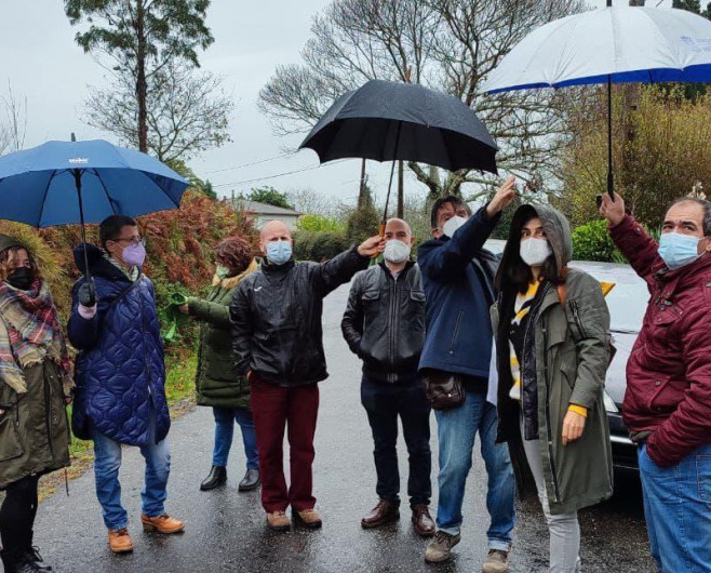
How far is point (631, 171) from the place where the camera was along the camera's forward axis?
11661 mm

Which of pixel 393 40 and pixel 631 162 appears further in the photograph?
pixel 393 40

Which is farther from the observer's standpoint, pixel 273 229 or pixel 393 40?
pixel 393 40

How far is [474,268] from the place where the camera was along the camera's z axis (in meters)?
3.82

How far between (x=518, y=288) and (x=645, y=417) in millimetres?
908

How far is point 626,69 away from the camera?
9.72 feet

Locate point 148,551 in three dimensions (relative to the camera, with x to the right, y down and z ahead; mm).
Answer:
(-1222, 1567, 4058)

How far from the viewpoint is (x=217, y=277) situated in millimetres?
5175

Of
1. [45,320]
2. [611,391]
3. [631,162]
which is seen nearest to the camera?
[45,320]

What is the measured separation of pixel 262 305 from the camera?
168 inches

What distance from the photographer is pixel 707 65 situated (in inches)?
127

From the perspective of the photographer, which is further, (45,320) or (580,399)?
(45,320)

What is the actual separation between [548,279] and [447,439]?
1.10 metres

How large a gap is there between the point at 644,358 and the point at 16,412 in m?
3.01

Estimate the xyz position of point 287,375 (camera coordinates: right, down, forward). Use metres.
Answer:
(-0.41, 0.54, 4.22)

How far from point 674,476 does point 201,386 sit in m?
3.49

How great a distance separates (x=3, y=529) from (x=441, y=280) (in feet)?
8.60

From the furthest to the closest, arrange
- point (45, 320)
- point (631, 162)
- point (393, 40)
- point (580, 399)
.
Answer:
point (393, 40), point (631, 162), point (45, 320), point (580, 399)

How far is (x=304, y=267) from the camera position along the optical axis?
4338 millimetres

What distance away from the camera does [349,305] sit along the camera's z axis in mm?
4423

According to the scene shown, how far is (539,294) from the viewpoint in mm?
3186

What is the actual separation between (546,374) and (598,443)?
374 mm

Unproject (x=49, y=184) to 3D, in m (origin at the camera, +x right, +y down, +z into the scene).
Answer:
(-1.89, -0.63, 4.39)
